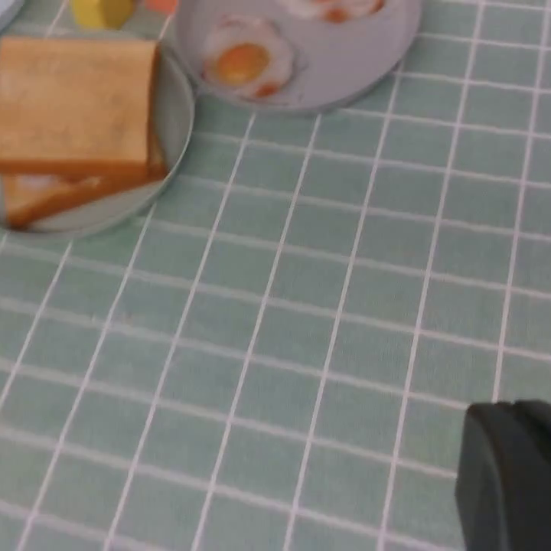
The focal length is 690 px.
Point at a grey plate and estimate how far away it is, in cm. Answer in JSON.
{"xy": [350, 52], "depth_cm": 52.3}
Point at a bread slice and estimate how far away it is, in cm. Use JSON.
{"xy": [67, 119], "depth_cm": 47.9}
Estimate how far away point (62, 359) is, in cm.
44.6
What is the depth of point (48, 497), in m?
0.41
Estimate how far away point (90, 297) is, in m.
0.46
